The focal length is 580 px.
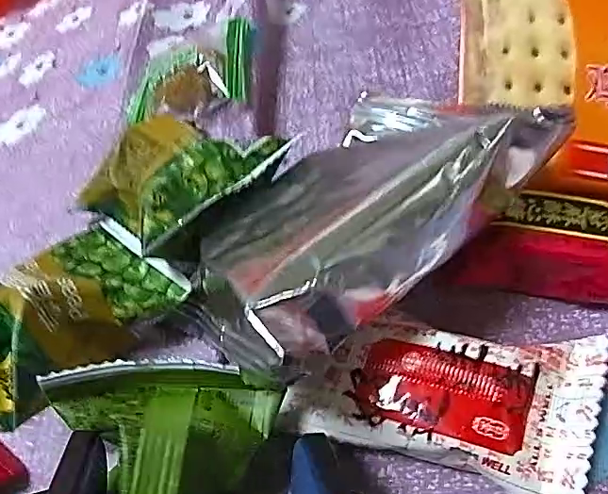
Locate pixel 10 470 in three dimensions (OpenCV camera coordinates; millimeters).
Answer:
(-77, 60, 132)

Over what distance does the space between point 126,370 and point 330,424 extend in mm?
45

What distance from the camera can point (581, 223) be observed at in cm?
12.8

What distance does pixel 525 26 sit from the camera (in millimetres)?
135

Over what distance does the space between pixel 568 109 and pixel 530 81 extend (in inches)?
0.61

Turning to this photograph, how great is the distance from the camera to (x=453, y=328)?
13.8cm

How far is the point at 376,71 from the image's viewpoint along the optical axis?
198mm

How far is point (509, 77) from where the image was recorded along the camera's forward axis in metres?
0.137

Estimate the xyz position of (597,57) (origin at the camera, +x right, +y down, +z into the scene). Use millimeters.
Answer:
(76, -48, 129)

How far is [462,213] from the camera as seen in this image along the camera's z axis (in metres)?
0.114

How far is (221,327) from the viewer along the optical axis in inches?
4.85

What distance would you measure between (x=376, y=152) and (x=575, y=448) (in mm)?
78

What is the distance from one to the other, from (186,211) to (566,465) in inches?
4.27

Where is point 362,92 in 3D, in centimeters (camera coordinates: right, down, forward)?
(2.1, -5.2, 19.3)

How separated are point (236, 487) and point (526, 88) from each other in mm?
116

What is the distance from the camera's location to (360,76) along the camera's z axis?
19.8 centimetres

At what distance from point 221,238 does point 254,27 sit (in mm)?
108

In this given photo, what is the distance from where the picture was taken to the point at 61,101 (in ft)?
0.756

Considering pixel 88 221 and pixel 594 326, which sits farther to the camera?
pixel 88 221

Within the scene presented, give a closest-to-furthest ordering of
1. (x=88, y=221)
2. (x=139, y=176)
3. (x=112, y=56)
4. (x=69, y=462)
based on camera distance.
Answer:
1. (x=69, y=462)
2. (x=139, y=176)
3. (x=88, y=221)
4. (x=112, y=56)

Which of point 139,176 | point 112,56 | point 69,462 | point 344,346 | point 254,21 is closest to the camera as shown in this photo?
point 69,462

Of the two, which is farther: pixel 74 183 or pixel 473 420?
pixel 74 183
